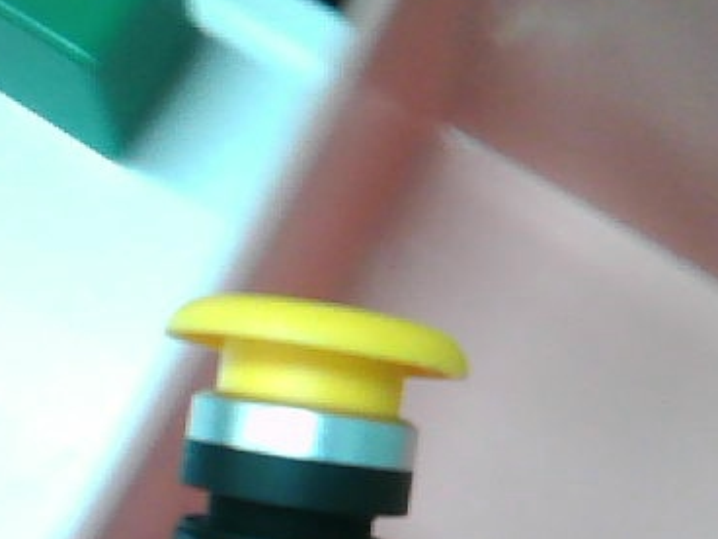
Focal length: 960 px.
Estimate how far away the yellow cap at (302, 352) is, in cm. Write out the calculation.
Real size ≈ 3.3 cm
Opposite edges: (169, 332), (457, 377)
Size in pixels = √((457 − 169)² + (377 − 332)²) = 291 px
Distance = focal length × real size ÷ size in pixels = 960 × 3.3 ÷ 291 = 10.9 cm
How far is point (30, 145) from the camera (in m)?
0.286
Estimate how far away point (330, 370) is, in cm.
10.2
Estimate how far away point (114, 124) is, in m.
0.274
